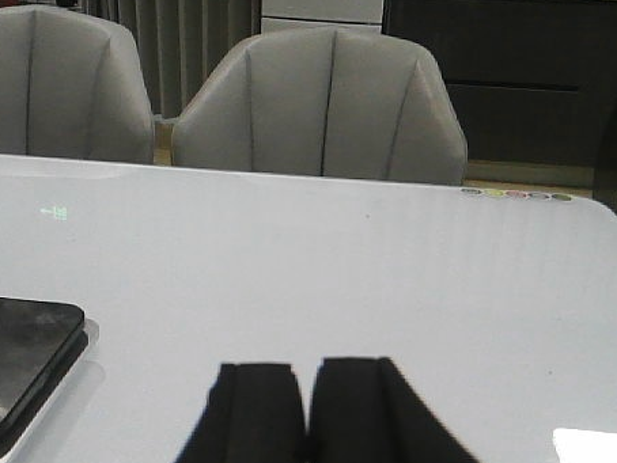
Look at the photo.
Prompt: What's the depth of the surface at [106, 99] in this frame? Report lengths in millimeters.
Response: About 1127 mm

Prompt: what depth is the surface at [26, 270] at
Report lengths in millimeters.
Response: About 595 mm

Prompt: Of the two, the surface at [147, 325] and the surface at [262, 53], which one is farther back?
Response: The surface at [262, 53]

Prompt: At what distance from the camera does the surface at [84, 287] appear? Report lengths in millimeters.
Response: About 574 mm

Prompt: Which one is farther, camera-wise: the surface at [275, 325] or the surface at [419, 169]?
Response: The surface at [419, 169]

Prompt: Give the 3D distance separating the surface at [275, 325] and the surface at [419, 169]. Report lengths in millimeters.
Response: About 621 mm

